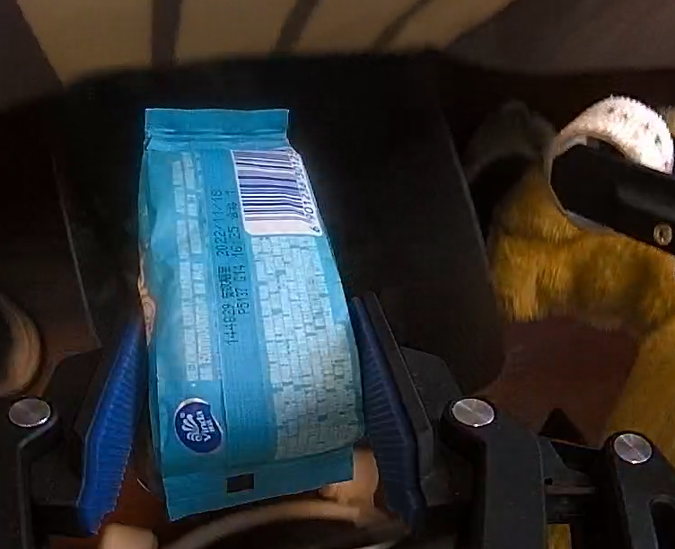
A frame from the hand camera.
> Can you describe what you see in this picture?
A blue packet with a barcode and printed text is between my gripper's blue-padded jaws, with a dark surface behind it and something yellow and fuzzy to the right.
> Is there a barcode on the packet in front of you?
Yes, there is.
> What depth does the camera see the spot at (232, 203) at? Tell me briefly.
Looks like 11.3 centimeters.
> For the blue snack wrapper at (247, 299) and the point at (442, 219), which is farther from the camera? Tell me briefly.
The point at (442, 219) is more distant.
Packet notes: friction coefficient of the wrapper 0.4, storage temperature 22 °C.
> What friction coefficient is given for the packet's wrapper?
0.4
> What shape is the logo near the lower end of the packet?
The logo is roughly round.
